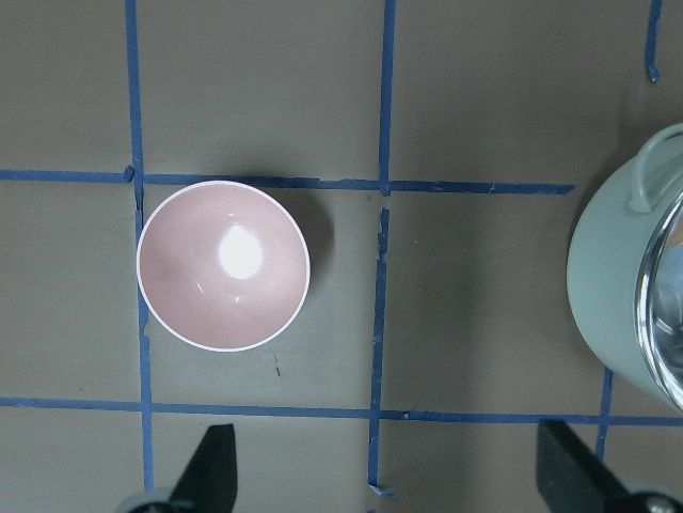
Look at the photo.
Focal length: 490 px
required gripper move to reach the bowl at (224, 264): 131 mm left / 17 mm up / 330 mm forward
